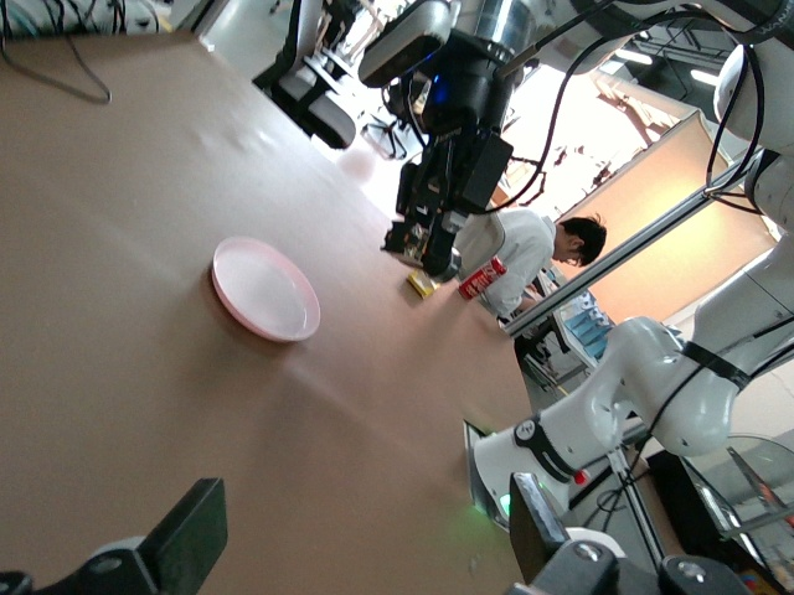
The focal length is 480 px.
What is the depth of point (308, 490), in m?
0.576
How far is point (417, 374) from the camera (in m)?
0.955
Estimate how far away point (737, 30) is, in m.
0.415
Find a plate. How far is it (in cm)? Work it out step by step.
Position in the image: (266, 291)
Edge pixels: (218, 245), (309, 336)
Span in the image = √((309 - 218)² + (336 - 245)²) = 129 px
Real span ≈ 19.1 cm
Depth = focal length × real span / span in the image = 480 × 19.1 / 129 = 71.1 cm
